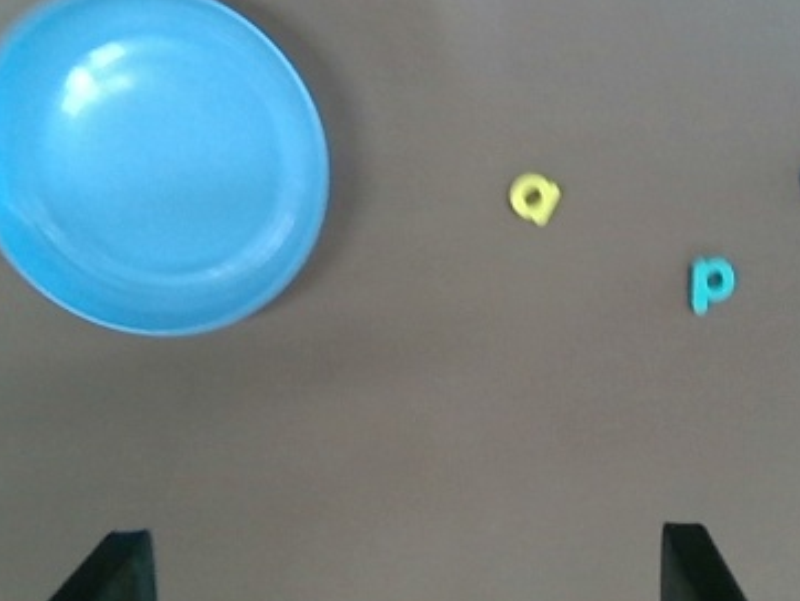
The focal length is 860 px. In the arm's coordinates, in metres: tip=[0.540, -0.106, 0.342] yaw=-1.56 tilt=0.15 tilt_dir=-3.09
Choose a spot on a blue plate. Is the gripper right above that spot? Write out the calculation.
Blue plate: pixel (146, 144)
Where the gripper would land: (444, 183)
Gap right in the picture ≈ -0.169 m
Gap up in the picture ≈ 0.028 m
Picture right, in the arm's axes = (cos(yaw), sin(yaw)) = (cos(-1.56), sin(-1.56)) = (0.011, -1.000)
Picture up, in the arm's axes = (-sin(yaw), cos(yaw)) = (1.000, 0.011)
Move = gap right × picture right + gap up × picture up = -0.169 × (0.011, -1.000) + 0.028 × (1.000, 0.011) = (0.026, 0.169) m
New position = tip + move = (0.540, -0.106) + (0.026, 0.169) = (0.566, 0.063) m
Length of the move = √(0.026² + 0.169²) = 0.171 m
Lined up (within 0.02 m)? 0.171 ≥ 0.02, so no
